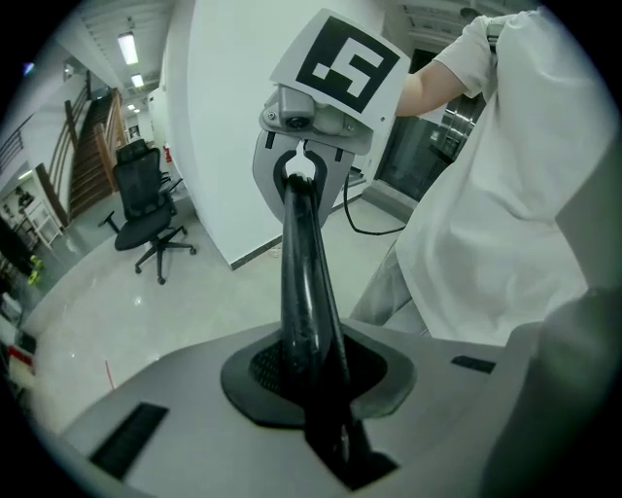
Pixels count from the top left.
Using depth, how far is the point at (239, 236) from the point at (229, 189)?
=> 15.1 inches.
Looking at this photo, is the point at (264, 267) farther from the camera than the point at (239, 236)? Reply YES or NO.
=> YES.
Estimate how far the point at (292, 163) lies from the point at (221, 282) in the physical scene.
=> 43.2 inches.
